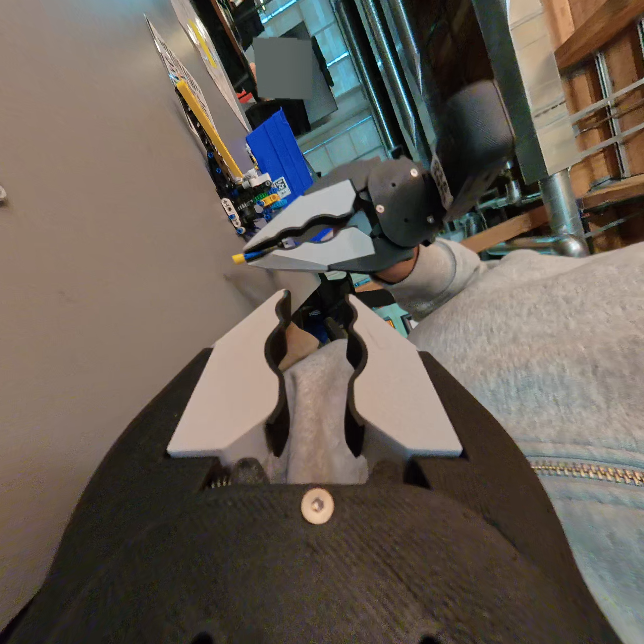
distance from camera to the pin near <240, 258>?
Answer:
8.4in.
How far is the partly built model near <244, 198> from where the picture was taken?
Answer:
12.5in.
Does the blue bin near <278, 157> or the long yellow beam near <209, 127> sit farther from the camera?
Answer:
The blue bin.
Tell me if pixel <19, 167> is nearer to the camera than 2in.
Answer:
Nope.
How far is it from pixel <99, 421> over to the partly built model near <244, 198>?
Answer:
11.3in.
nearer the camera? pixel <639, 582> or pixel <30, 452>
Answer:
Pixel <30, 452>.
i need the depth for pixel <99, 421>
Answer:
3.7in.
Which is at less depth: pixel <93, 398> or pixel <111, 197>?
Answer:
Pixel <93, 398>.
